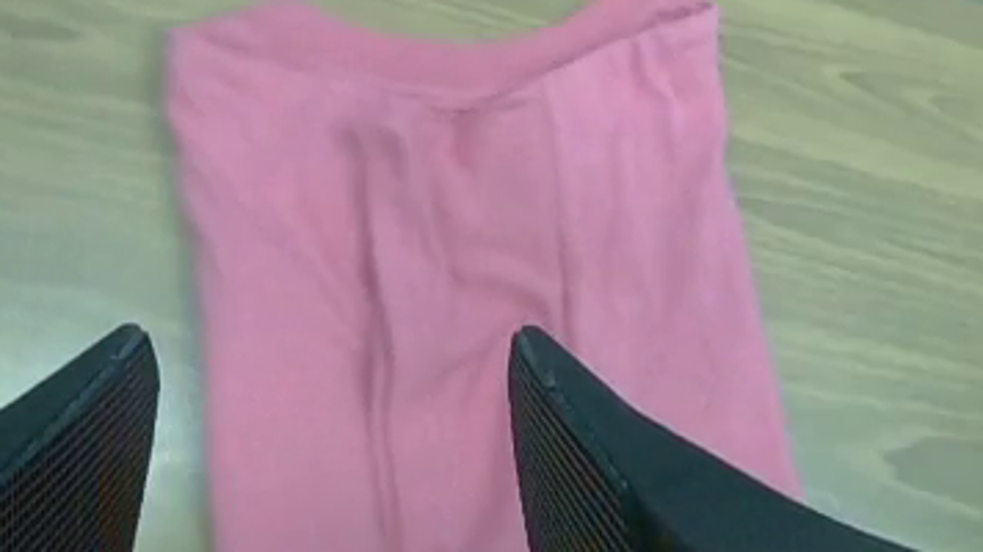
- How far is it, along the gripper's heading, from the fingertips to the cloth at pixel (404,202)? Answer in a sentence.
- The cloth at pixel (404,202) lies ahead of the gripper tips, along the gripper axis, by 21.8cm.
- I need to line up with the cloth at pixel (404,202). How far sideways? Answer in a sentence.
- The arm's lateral step to align the jaws with the cloth at pixel (404,202) is 2.0cm to the right.
